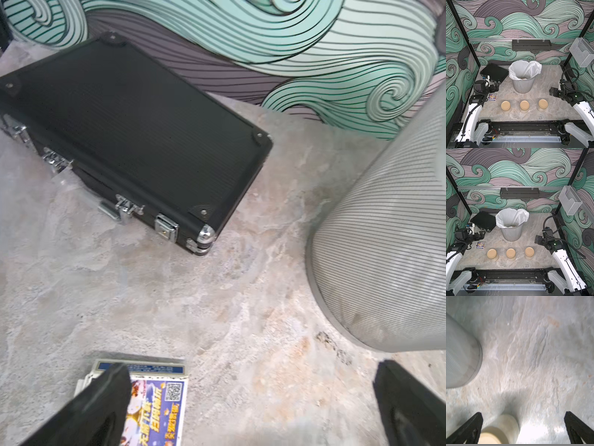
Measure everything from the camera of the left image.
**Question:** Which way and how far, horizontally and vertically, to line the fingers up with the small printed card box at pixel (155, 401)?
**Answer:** 3.7 inches to the left and 6.2 inches down, roughly.

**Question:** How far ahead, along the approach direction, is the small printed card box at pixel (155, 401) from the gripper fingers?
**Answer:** Roughly 3.2 inches.

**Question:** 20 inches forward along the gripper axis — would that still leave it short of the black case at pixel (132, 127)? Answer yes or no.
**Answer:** no

